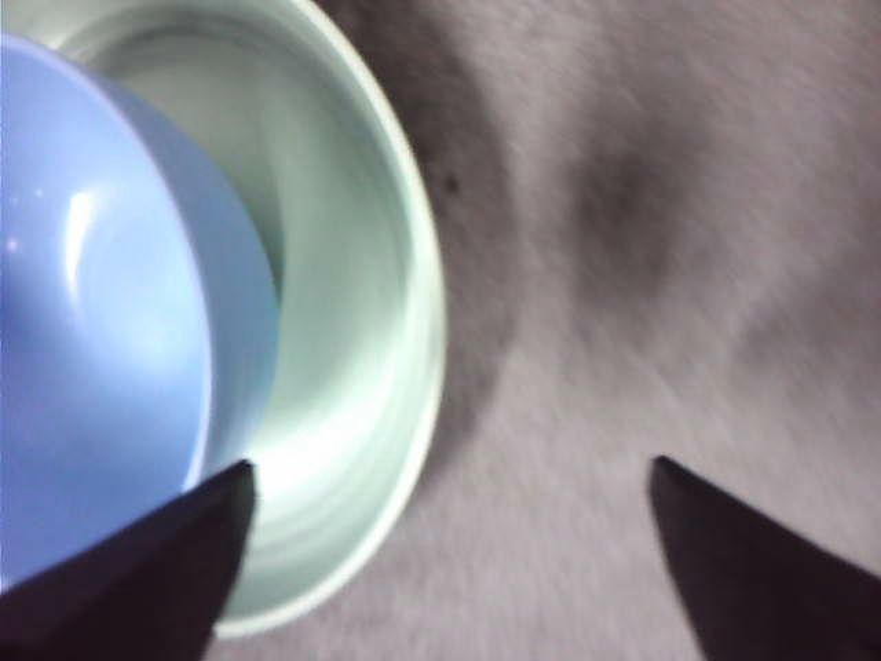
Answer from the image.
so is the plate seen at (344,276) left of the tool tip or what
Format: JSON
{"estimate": true}
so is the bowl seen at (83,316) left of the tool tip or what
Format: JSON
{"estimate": true}
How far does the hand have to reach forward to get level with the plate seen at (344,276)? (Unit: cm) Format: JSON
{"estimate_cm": 7}
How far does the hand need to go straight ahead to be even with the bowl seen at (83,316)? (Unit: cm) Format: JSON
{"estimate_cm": 9}
